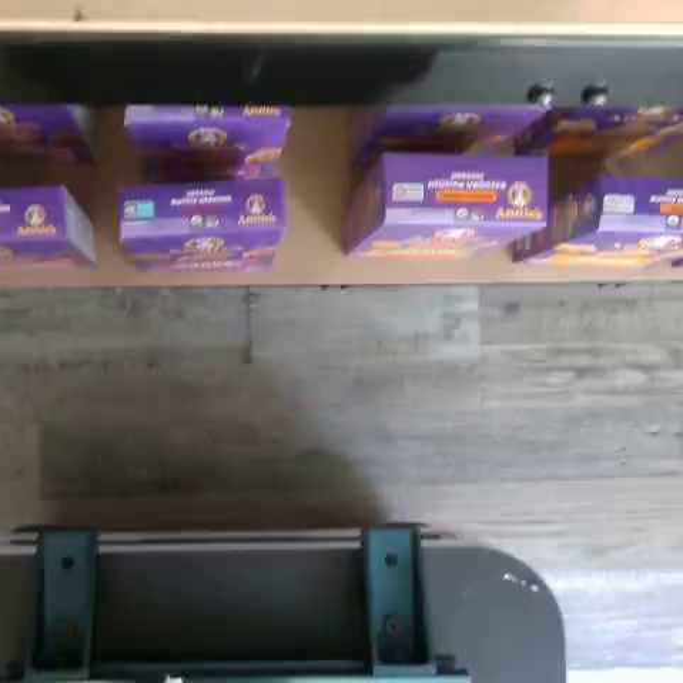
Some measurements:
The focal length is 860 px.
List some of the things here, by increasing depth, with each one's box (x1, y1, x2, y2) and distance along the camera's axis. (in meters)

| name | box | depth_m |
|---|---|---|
| purple snack box | [120, 180, 285, 271] | 0.705 |
| purple snack box | [348, 154, 548, 258] | 0.709 |
| purple snack box | [512, 175, 683, 268] | 0.718 |
| purple snack box | [124, 106, 291, 181] | 0.761 |
| purple snack box | [351, 104, 546, 167] | 0.789 |
| purple snack box | [516, 106, 683, 157] | 0.841 |

